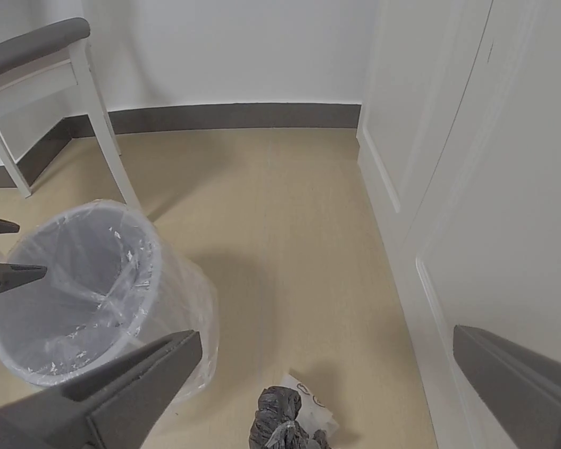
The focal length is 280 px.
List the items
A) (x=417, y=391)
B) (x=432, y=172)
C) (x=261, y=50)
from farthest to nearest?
(x=261, y=50), (x=417, y=391), (x=432, y=172)

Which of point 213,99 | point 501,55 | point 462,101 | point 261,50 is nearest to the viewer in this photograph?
point 501,55

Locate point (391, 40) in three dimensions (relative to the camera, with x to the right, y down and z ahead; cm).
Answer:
(20.0, -34.5, 42.2)

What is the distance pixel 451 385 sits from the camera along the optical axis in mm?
279

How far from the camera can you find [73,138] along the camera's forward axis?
0.929 meters

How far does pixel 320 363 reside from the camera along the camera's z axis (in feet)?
1.408

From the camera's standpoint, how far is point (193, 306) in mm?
302

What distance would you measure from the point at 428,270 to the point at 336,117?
68.6 cm

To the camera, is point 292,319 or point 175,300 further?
point 292,319

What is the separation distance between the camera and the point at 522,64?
0.148 m

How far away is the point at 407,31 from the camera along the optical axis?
0.351 meters

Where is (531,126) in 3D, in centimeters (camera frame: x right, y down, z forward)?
(19.6, -7.4, 15.3)

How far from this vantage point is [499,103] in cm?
18.5

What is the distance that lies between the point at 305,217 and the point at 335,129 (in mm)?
437

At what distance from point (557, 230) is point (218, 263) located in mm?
540

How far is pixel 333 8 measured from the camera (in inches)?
24.53

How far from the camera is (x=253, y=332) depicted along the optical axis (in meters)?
0.469

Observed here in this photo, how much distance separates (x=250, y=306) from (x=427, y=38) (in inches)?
20.52

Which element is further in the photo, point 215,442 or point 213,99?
point 213,99

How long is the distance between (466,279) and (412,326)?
200mm

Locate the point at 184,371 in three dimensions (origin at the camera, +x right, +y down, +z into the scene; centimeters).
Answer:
(-3.2, 4.8, 8.5)

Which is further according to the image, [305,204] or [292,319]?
[305,204]

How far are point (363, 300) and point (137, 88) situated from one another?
914mm
